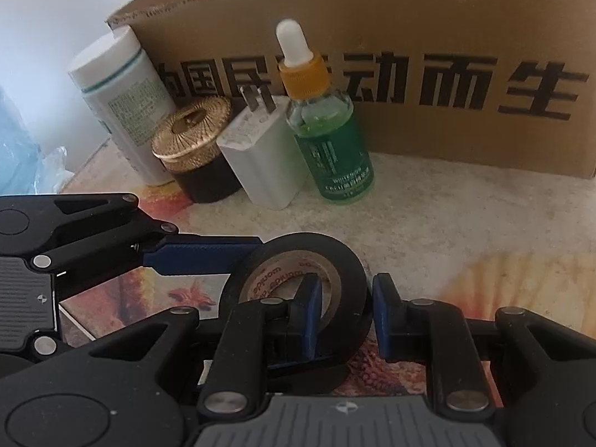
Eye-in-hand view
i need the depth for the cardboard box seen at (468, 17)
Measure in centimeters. Roughly 14.6cm
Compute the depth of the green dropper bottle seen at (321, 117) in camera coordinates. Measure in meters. Roughly 0.180m
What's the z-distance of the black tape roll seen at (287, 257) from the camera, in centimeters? Roughly 16.0cm
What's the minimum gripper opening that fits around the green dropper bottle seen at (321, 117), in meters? Roughly 0.029m
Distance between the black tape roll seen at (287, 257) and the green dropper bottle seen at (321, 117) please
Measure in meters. Roughly 0.063m
